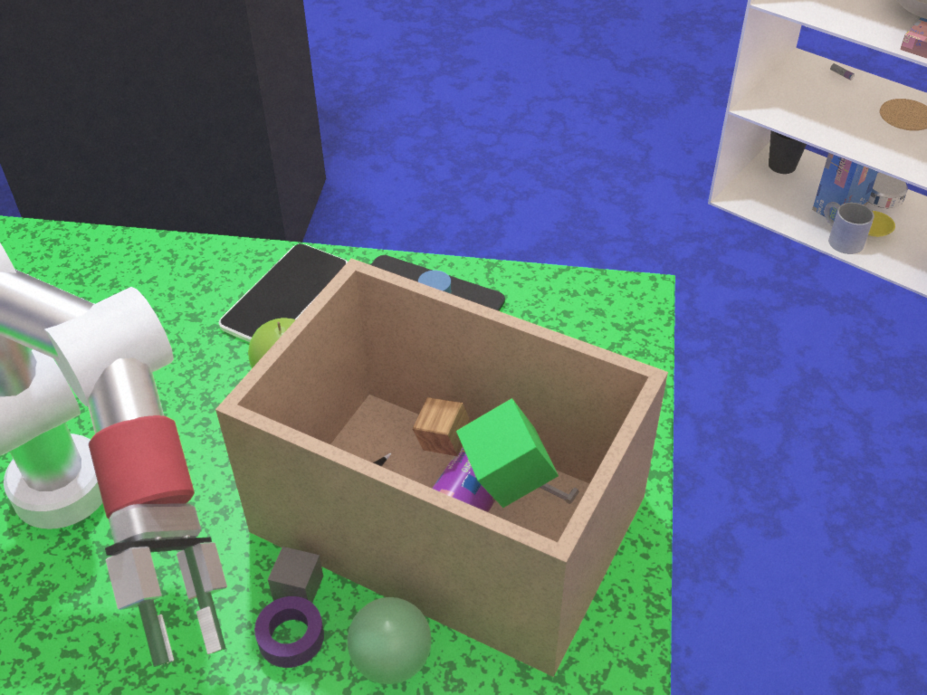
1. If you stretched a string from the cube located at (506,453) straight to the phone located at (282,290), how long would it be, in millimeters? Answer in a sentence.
The distance of the cube located at (506,453) from the phone located at (282,290) is about 404 millimeters.
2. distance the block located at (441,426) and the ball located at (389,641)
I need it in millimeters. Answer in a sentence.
Taking depth into account, the block located at (441,426) and the ball located at (389,641) are 199 millimeters apart.
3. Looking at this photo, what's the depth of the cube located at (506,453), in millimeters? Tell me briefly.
The cube located at (506,453) sits 868 millimeters from the camera.
